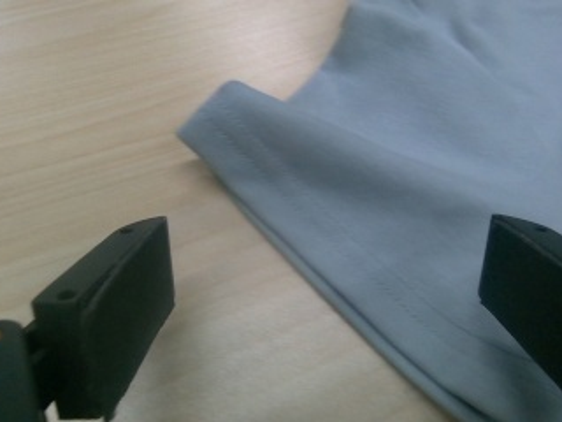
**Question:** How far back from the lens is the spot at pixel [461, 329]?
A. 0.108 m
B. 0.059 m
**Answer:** A.

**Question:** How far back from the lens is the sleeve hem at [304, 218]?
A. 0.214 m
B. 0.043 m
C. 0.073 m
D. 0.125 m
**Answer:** D.

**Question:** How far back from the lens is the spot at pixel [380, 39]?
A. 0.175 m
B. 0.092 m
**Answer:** A.

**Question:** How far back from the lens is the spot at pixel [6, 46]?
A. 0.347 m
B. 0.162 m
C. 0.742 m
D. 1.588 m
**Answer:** B.

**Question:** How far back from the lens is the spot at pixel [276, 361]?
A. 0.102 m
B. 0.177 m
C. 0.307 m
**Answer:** A.

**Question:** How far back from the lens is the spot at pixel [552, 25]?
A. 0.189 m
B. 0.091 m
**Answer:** A.

